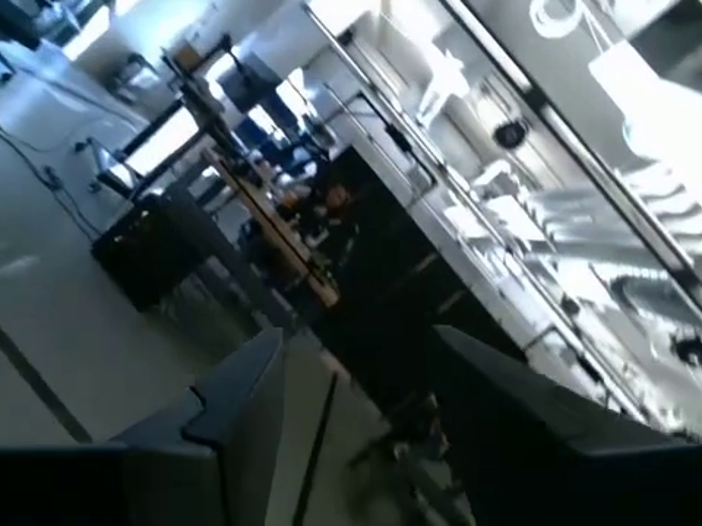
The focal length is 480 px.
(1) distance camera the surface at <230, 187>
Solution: 2.85 meters.
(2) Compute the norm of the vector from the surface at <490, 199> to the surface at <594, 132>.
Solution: 1.12 meters.
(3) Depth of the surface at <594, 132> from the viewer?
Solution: 2.61 meters.
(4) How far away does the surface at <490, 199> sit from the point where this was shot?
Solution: 3.69 meters.
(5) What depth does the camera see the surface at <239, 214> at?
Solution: 2.86 meters.
